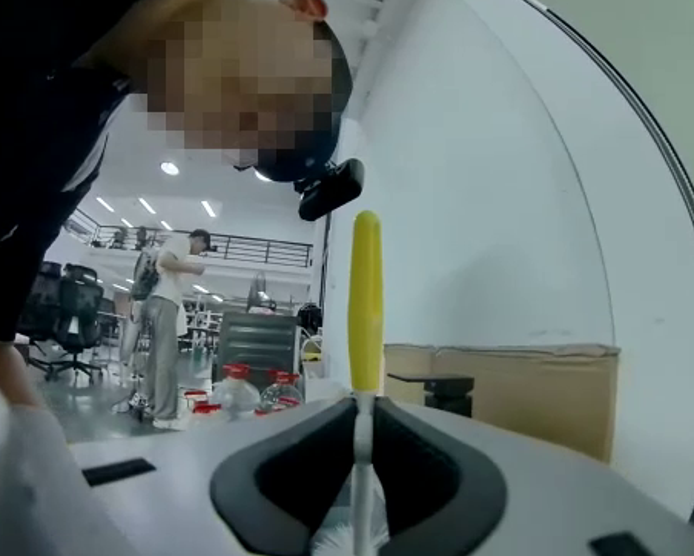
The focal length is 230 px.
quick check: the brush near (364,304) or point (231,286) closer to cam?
the brush near (364,304)
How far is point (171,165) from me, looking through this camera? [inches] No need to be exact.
approx. 214 inches
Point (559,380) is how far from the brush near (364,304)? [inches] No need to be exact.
approx. 9 inches
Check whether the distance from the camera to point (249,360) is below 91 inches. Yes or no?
yes
